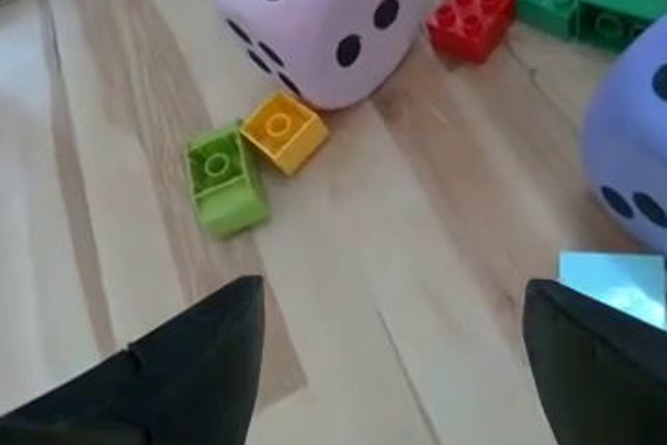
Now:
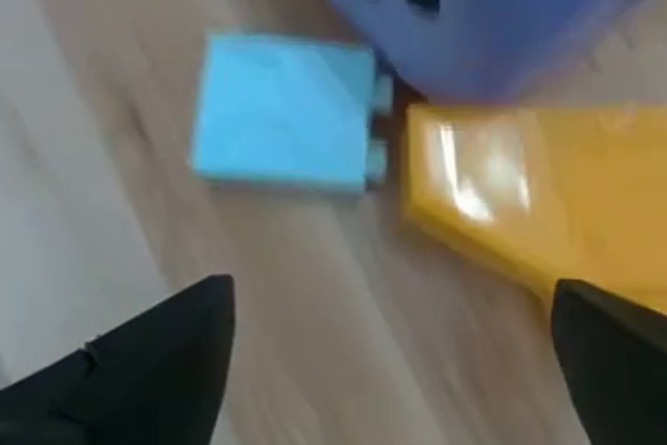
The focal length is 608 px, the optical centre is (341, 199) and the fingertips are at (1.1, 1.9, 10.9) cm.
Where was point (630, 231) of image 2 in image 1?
out of view
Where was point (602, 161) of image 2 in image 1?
out of view
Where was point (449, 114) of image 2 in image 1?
out of view
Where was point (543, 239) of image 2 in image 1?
out of view
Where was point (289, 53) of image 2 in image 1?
[610, 261]
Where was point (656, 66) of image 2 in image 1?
out of view
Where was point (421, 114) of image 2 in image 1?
out of view
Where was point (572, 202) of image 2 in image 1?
out of view
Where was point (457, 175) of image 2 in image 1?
out of view
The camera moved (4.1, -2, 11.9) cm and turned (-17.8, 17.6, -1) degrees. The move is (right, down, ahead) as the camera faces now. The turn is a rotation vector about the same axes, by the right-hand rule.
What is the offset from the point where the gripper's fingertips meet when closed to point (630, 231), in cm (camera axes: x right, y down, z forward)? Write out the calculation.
Same point in image 1: out of view, so can't triangulate
Estimated depth ≈ 11.6 cm
Right of the camera = (x − centre x) × depth ÷ focal length = (630 − 341) × 11.6 ÷ 608 = 5.5 cm
Down from the camera = (y − centre y) × depth ÷ focal length = (231 − 199) × 11.6 ÷ 608 = 0.6 cm
Offset = (right, down, depth) − fingertips = (5.5, 0.6, 11.6) − (1.1, 1.9, 10.9) = (4.4, -1.3, 0.7) cm
Between the fingers? maybe
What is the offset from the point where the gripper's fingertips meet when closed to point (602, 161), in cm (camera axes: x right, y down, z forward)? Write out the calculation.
Same point in image 1: out of view, so can't triangulate
Estimated depth ≈ 11.7 cm
Right of the camera = (x − centre x) × depth ÷ focal length = (602 − 341) × 11.7 ÷ 608 = 5.0 cm
Down from the camera = (y − centre y) × depth ÷ focal length = (161 − 199) × 11.7 ÷ 608 = -0.7 cm
Offset = (right, down, depth) − fingertips = (5.0, -0.7, 11.7) − (1.1, 1.9, 10.9) = (3.9, -2.6, 0.8) cm
Between the fingers? no
